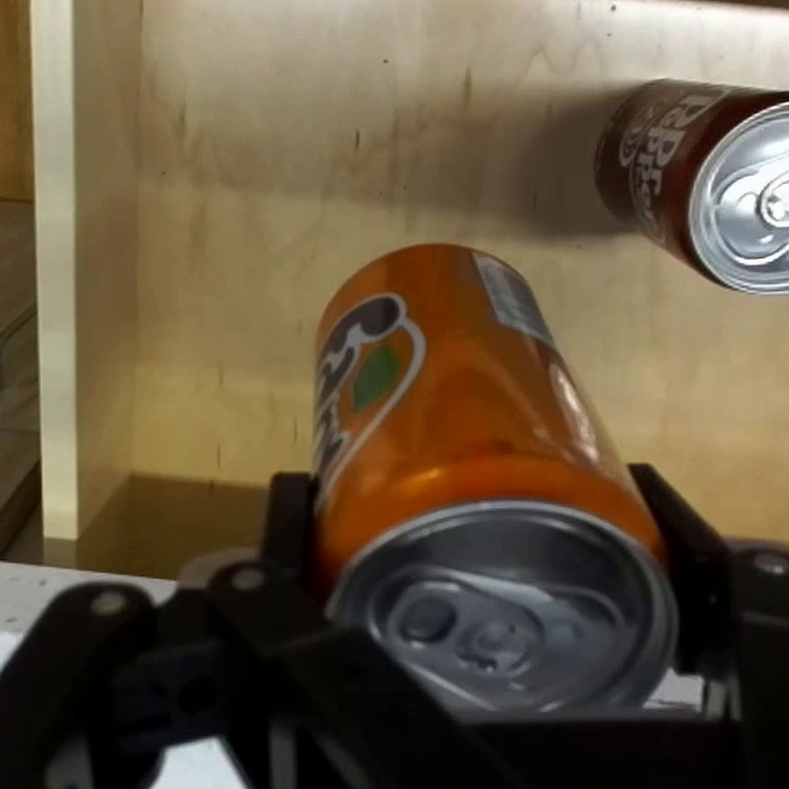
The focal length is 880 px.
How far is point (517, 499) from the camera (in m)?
0.124
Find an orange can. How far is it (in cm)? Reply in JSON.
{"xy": [487, 537], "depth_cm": 12.6}
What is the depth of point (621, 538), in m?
0.127
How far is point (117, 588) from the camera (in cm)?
11.8
